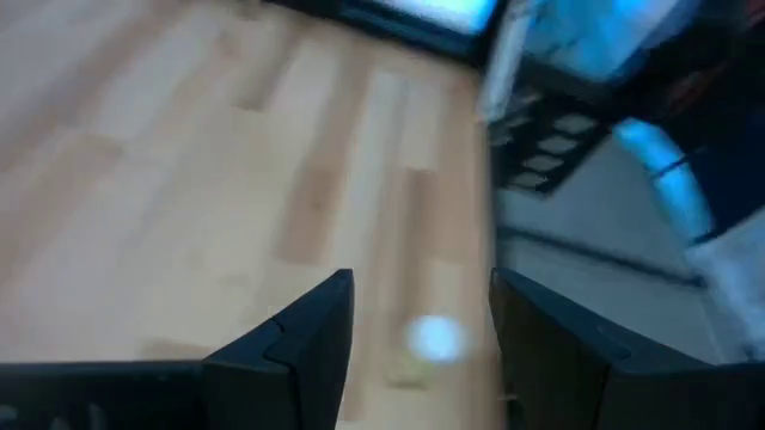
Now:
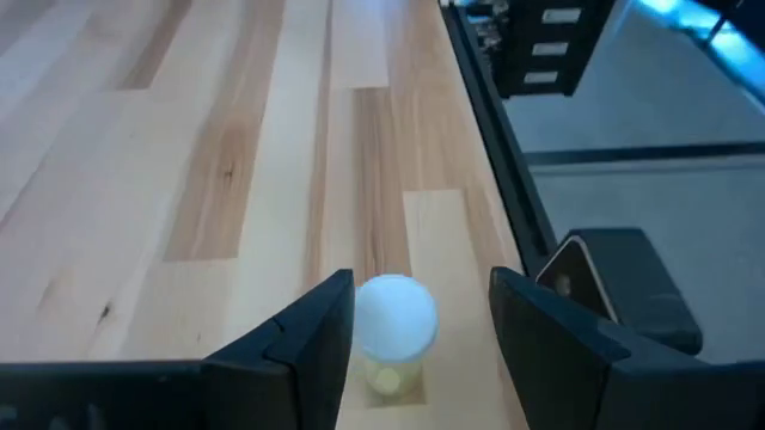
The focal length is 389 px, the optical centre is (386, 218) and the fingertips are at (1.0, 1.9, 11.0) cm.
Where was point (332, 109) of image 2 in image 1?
[393, 180]
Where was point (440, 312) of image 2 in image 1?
[457, 343]
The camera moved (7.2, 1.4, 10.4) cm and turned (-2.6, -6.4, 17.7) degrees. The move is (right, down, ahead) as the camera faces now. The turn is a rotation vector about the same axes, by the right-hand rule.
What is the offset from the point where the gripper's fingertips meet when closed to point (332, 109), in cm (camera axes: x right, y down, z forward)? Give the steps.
Match in image 1: (393, 180)
Lens distortion: small
Corrected for the turn = (393, 180) rotated by (2.6, 6.4, -17.7) degrees = (421, 155)
Shift in x = 421 − 332 = 89 px
Pixels from centre = 421 − 386 = 35 px
Depth = (focal length × move right − pixels from centre × move ahead) / shift = (389 × 7.2 − 35 × 10.4) / 89 = (2800.8 − 364) / 89 = 2436.8 / 89 = 27.4 cm
Right of the camera = (x − centre x) × depth / focal length = (332 − 386) × 27.4 / 389 = -3.8 cm
Down from the camera = (y − centre y) × depth / focal length = (109 − 218) × 27.4 / 389 = -7.7 cm
Offset = (right, down, depth) − fingertips = (-3.8, -7.7, 27.4) − (1.0, 1.9, 11.0) = (-4.8, -9.6, 16.4) cm
Between the fingers? no
